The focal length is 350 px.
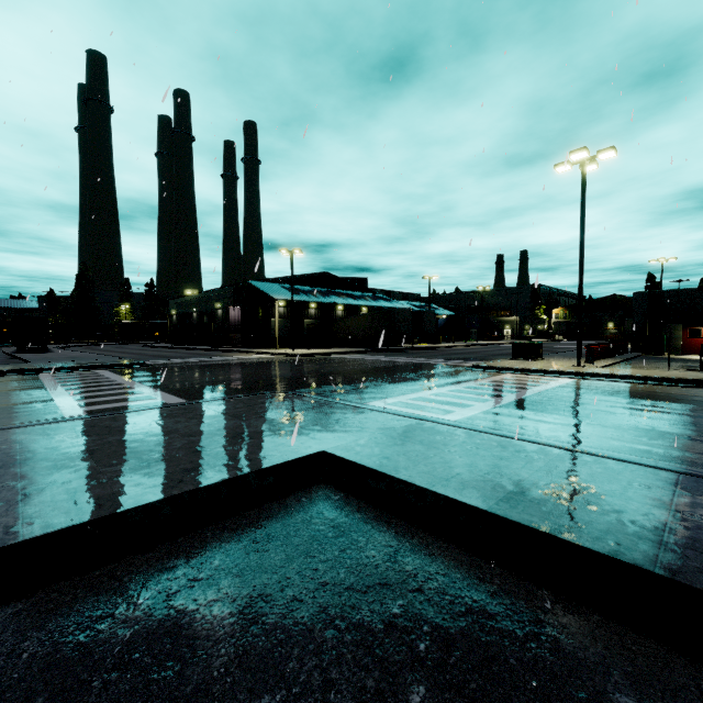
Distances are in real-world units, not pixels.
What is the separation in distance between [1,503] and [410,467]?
445 cm

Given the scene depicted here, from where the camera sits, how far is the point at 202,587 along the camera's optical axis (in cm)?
305

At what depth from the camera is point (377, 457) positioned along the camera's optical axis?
192 inches

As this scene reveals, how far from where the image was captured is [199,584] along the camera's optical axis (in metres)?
3.08

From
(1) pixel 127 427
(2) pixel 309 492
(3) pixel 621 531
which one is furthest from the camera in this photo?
(1) pixel 127 427

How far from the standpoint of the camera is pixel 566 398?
10562mm

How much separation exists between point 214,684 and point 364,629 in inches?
40.6

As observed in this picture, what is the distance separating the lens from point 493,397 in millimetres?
10828

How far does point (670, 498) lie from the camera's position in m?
3.64

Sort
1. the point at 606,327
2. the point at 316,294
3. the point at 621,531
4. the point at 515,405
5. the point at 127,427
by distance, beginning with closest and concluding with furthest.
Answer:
the point at 621,531 < the point at 127,427 < the point at 515,405 < the point at 316,294 < the point at 606,327

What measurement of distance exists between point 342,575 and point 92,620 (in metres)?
1.97

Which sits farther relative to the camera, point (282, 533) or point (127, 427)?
point (127, 427)

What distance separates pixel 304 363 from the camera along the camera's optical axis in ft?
78.2

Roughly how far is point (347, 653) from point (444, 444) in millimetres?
3424

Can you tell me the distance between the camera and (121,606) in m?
2.84

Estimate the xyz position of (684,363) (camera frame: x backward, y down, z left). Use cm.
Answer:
(-2053, 67, -1947)

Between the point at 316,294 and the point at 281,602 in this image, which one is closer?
the point at 281,602

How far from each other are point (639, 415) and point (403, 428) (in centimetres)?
620

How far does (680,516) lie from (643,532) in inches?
23.8

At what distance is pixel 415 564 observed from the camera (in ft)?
11.0

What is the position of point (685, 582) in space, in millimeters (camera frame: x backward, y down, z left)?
(-2414, 1588, -2297)

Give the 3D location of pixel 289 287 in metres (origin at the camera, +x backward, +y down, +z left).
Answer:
(-44.12, -8.07, 7.79)

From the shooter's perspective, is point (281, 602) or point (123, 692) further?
point (281, 602)
